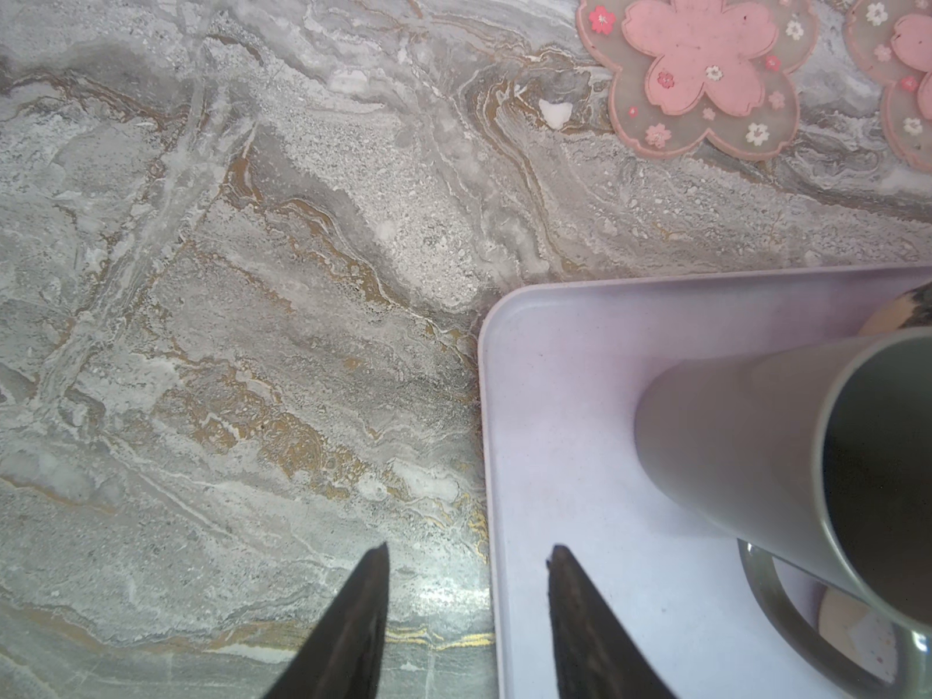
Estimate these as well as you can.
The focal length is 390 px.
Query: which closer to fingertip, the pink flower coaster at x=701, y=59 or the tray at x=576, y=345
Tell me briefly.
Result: The tray is the nearer one.
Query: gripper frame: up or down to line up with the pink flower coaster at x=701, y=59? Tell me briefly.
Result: You'd move up.
